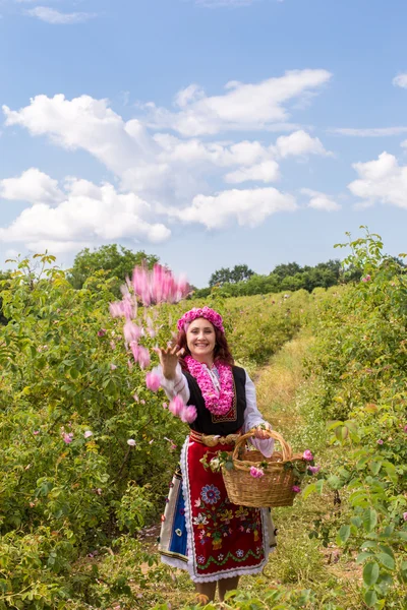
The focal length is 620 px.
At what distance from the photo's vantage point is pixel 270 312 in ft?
47.3

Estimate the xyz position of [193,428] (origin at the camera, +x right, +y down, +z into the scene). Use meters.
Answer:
(-0.04, 0.57, 2.85)

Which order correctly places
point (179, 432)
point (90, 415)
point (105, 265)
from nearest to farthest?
point (90, 415) → point (179, 432) → point (105, 265)

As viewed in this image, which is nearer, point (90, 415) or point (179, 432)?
point (90, 415)

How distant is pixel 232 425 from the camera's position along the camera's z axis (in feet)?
9.33

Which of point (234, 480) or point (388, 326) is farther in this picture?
point (388, 326)

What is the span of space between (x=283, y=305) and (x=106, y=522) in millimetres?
11629

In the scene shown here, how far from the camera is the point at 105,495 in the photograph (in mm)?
4020

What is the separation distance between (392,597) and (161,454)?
2.09 meters

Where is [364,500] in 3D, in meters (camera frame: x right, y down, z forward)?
(0.44, 0.54, 1.69)

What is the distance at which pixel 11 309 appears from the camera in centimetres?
326

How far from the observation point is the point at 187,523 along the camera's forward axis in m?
2.79

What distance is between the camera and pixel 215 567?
278cm

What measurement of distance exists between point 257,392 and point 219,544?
5.74 m

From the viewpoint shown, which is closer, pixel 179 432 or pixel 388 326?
pixel 388 326

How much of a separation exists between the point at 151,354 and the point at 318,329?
442 cm

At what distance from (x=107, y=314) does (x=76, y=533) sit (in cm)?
160

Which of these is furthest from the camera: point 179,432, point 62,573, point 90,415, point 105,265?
point 105,265

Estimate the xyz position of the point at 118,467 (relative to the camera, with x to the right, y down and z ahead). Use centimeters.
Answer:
(-61, 117, 444)

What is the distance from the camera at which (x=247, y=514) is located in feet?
9.23

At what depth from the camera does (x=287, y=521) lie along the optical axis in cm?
439

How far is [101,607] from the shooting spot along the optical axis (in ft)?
9.02

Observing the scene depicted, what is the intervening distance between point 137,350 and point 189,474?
76 cm
